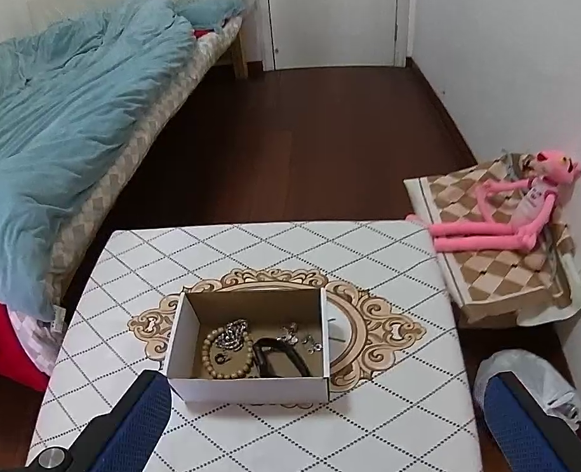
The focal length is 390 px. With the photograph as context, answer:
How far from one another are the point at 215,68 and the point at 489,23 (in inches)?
72.46

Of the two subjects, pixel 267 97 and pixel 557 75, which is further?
pixel 267 97

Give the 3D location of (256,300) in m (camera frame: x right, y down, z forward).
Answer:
(-0.043, 0.079, 0.484)

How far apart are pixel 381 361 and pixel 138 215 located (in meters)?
1.243

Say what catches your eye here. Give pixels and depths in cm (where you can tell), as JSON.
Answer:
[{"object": "white plastic bag", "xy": [552, 383], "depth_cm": 64.9}, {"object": "black wristband", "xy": [282, 357], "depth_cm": 47.9}, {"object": "wooden bead bracelet", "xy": [217, 360]}, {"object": "open cardboard box", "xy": [254, 390], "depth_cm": 40.3}]

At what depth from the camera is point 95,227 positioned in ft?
2.639

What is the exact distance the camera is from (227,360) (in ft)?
1.583

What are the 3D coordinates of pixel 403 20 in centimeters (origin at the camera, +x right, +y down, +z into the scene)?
(68.4, -139.2, 216.2)

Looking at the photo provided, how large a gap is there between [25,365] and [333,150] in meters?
1.409

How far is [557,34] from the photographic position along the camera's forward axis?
0.709 meters

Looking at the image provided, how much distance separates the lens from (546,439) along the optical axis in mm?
68

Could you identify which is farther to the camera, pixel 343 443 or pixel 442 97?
pixel 442 97

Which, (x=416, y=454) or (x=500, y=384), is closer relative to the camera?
(x=500, y=384)

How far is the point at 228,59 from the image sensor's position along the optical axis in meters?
2.404

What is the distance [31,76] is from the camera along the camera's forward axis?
5.050 ft

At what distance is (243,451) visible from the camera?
1.290ft

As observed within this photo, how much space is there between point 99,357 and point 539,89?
1156mm

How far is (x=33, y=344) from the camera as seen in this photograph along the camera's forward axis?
2.008 feet
